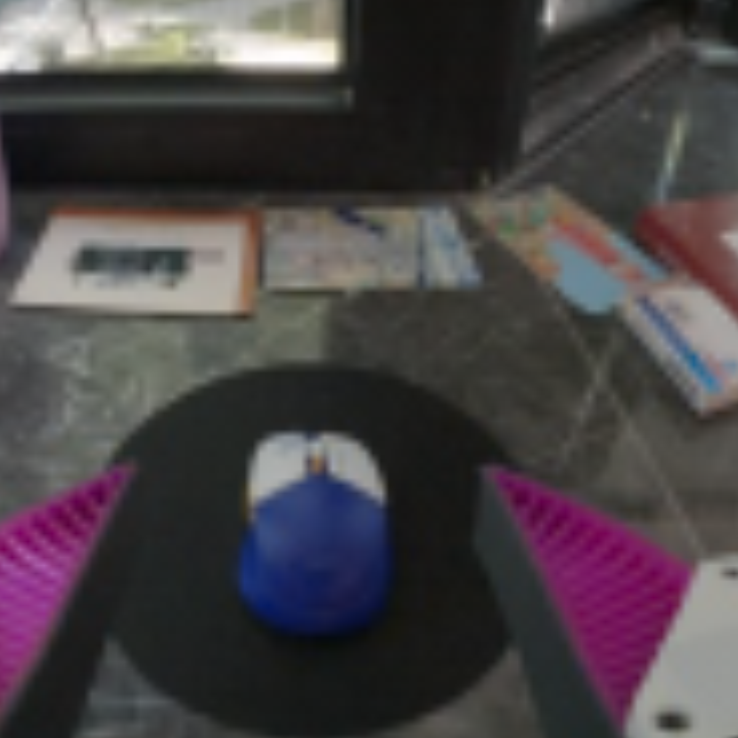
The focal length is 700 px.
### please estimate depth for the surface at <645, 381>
~42.2 cm

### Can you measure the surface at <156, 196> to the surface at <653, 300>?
~37.9 cm

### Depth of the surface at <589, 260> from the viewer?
~51.2 cm

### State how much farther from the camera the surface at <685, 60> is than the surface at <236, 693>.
~65.5 cm

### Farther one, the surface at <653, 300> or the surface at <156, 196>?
the surface at <156, 196>

